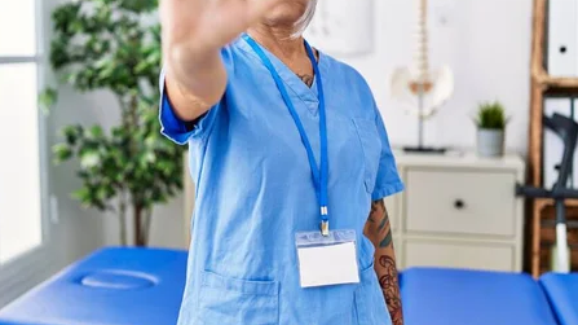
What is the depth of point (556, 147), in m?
2.539
